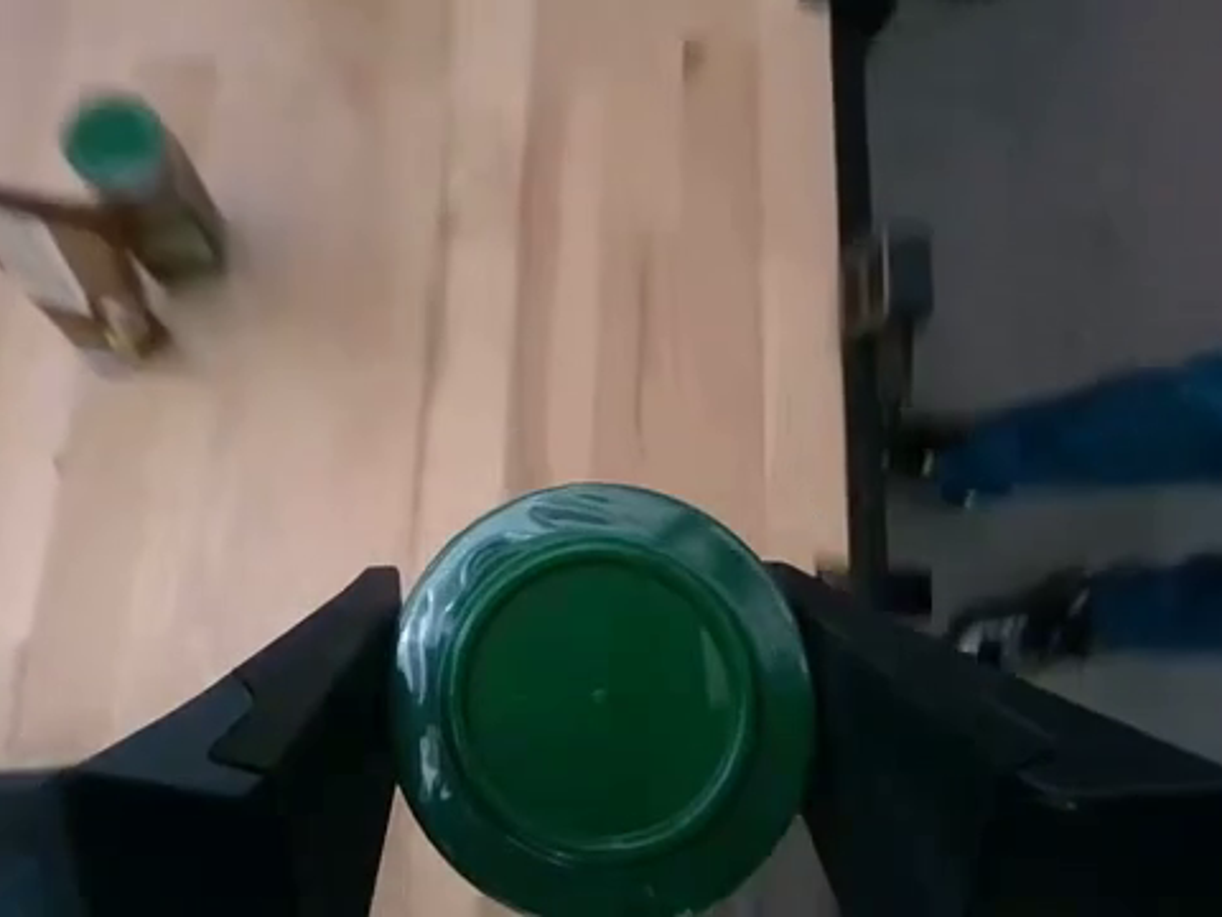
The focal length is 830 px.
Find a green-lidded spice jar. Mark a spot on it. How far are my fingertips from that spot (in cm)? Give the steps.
Where the fingertips would meet: at (569, 612), depth: about 11.0 cm
Green-lidded spice jar: at (120, 149), depth: about 36.4 cm
Ahead = object depth - fingertip depth = 36.4 - 11.0 = 25.4 cm
Right of the fingertips: about -17.5 cm
Down from the fingertips: about -16.1 cm
Straight-line distance = sqrt(ahead^2 + right^2 + down^2) = sqrt(25.4^2 + (-17.5)^2 + (-16.1)^2) = 34.8 cm
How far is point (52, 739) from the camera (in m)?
0.406
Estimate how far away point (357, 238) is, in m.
0.473
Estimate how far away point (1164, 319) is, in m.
1.426
